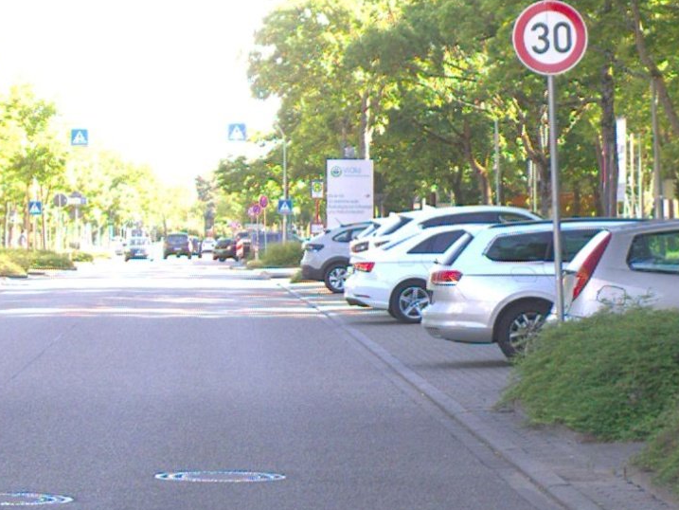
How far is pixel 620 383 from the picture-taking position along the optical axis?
2228 centimetres

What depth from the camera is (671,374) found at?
72.1 feet

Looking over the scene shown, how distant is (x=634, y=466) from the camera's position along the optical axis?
19.6 metres

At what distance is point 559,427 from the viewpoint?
23.7 meters

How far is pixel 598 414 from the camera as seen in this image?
2212 cm

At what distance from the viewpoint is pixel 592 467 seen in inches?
788

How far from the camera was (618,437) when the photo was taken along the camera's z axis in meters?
21.5

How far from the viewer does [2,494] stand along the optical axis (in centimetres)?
1811

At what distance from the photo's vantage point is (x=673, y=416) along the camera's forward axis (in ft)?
71.2
